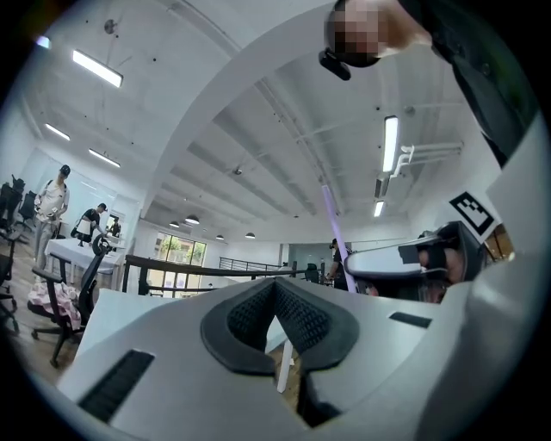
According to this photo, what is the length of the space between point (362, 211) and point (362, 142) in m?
3.699

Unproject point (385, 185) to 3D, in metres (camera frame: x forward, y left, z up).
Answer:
(2.268, -2.425, 0.689)

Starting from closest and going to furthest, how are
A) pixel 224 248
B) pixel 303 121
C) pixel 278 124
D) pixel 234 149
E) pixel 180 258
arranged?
1. pixel 303 121
2. pixel 278 124
3. pixel 234 149
4. pixel 180 258
5. pixel 224 248

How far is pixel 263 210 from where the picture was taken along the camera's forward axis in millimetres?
6634

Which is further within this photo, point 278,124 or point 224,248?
point 224,248

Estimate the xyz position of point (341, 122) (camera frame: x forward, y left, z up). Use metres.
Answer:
(1.749, -1.135, 1.593)

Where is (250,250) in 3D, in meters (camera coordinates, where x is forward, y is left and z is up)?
(7.356, 1.337, -1.931)

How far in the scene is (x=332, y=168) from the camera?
2955 millimetres

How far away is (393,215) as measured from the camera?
4.352 m

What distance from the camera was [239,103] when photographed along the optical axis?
182.9 cm

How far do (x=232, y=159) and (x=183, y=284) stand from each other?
7.869 meters

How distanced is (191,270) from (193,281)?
7997 millimetres

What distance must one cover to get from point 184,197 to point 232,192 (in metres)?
2.288

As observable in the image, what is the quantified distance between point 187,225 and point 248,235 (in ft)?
12.180

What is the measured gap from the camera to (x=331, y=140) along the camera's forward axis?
7.282 ft

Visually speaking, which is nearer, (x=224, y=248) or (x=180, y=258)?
(x=180, y=258)

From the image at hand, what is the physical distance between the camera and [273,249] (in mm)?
6947

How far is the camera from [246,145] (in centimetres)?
264.9

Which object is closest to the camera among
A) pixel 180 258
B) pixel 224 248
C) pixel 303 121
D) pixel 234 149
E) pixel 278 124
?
pixel 303 121

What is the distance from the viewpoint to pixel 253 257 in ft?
23.533

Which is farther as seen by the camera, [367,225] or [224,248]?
[224,248]

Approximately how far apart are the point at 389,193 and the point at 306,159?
9.749ft

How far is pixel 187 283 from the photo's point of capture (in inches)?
259.47
